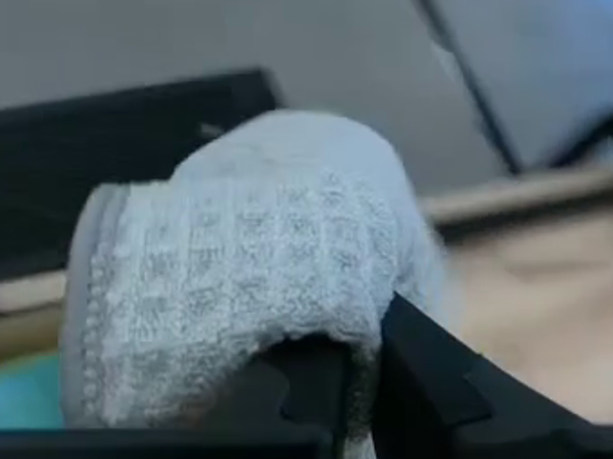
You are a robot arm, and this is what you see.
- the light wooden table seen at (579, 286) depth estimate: 510 mm
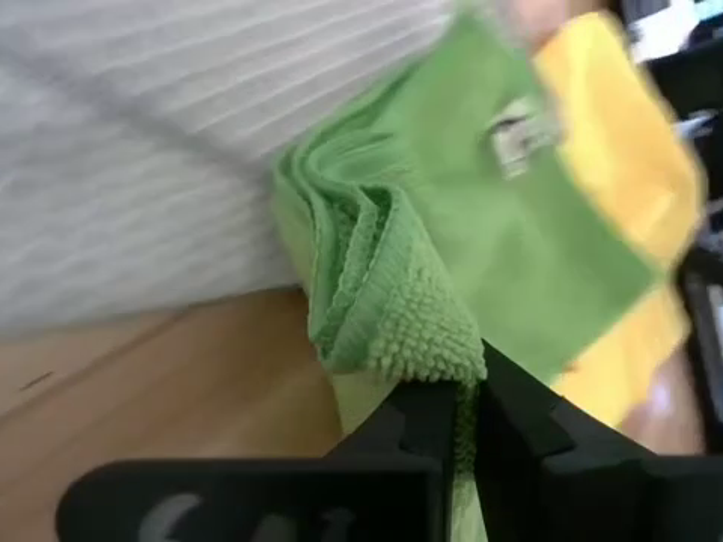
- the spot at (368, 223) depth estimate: 120 mm
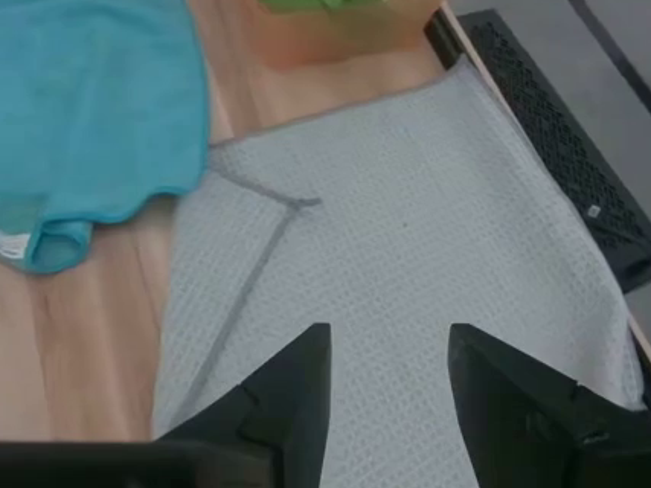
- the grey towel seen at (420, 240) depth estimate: 411 mm
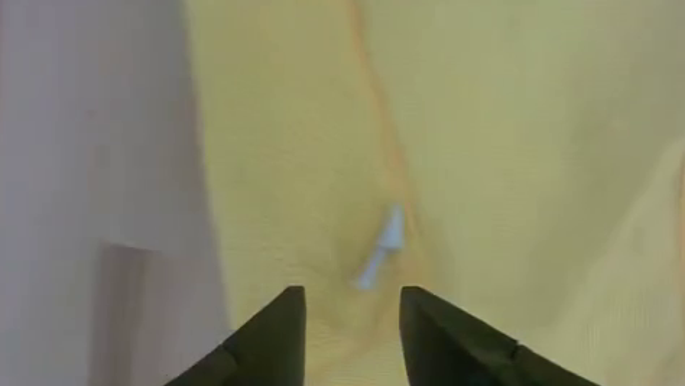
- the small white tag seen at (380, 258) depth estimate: 199 mm
